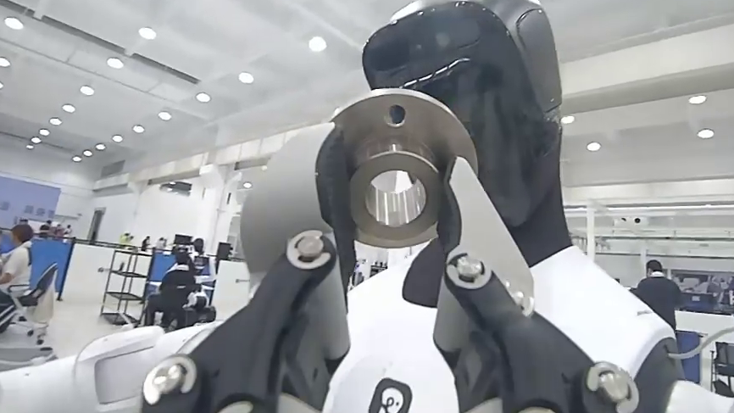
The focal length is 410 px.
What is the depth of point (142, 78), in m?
7.707
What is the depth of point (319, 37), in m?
6.761
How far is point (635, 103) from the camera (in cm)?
673.5
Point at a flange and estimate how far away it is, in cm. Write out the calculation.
Location: (397, 141)
Edge pixels: (390, 89), (427, 240)
Size in pixels = √((427 - 390)² + (240 - 89)²) = 155 px
Physical size ≈ 5.4 cm
Distance = focal length × physical size / size in pixels = 410 × 5.4 / 155 = 14.3 cm
